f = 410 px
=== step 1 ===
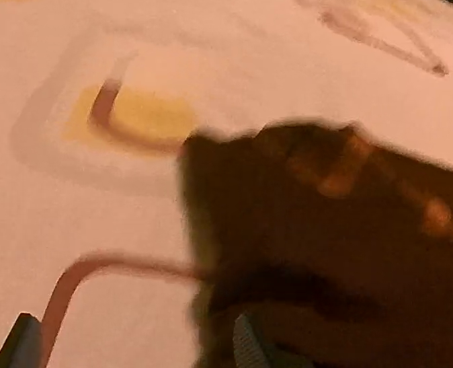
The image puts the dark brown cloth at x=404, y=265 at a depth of 207 mm.
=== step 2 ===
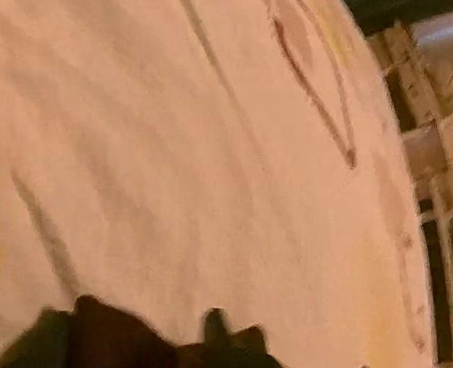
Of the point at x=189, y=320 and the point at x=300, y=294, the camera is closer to the point at x=189, y=320.
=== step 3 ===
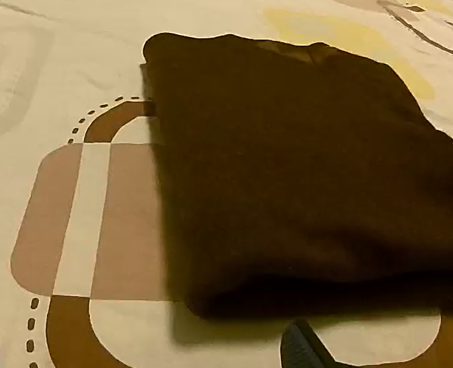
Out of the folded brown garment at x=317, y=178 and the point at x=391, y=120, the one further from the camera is the point at x=391, y=120.
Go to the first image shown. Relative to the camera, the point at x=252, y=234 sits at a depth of 185 mm.
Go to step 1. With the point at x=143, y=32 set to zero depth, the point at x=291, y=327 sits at -208 mm.
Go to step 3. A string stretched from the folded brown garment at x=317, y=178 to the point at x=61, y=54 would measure 268 mm.
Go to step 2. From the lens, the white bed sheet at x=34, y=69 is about 112 mm away.
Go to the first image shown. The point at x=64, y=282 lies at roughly 161 mm from the camera.
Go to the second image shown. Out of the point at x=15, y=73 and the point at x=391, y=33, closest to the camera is the point at x=15, y=73.
